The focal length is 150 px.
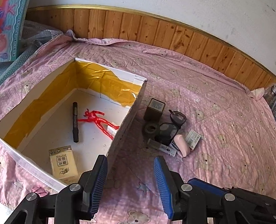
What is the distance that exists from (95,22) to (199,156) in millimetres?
787

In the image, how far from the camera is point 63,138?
33.7cm

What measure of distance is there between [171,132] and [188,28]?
1.883 feet

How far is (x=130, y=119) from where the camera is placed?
32.4 centimetres

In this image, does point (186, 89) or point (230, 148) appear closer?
point (230, 148)

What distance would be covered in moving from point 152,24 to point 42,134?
0.691 meters

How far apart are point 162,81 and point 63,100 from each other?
391mm

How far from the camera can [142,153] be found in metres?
0.358

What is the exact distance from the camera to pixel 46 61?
0.558m

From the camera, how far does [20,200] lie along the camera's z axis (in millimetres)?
198

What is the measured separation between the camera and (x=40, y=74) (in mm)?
460

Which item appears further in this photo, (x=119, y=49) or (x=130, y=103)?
(x=119, y=49)

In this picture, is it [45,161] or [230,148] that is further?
[230,148]

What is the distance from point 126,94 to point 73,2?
0.660 meters

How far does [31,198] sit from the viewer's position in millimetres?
58

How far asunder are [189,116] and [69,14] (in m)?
0.806

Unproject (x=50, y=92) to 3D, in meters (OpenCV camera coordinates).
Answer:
(-0.230, -0.056, 0.342)

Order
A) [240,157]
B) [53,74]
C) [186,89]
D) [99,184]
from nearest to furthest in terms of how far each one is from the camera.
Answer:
1. [99,184]
2. [53,74]
3. [240,157]
4. [186,89]

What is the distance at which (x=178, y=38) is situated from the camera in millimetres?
700

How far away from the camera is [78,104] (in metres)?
0.427

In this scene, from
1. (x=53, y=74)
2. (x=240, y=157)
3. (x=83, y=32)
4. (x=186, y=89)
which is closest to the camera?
(x=53, y=74)

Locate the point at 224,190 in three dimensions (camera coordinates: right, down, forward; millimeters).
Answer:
(102, 88, 133)

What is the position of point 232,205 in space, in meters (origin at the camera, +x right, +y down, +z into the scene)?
(0.052, 0.049, 0.057)
